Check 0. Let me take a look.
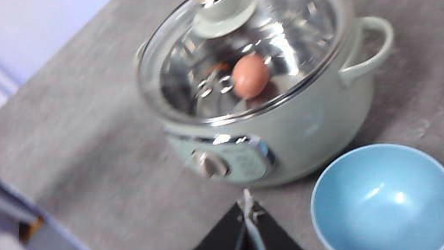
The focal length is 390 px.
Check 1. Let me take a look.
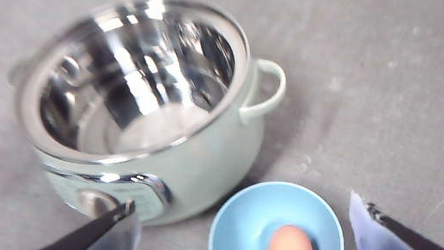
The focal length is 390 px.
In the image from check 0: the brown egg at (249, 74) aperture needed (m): 0.044
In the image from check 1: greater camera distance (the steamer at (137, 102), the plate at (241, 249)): steamer
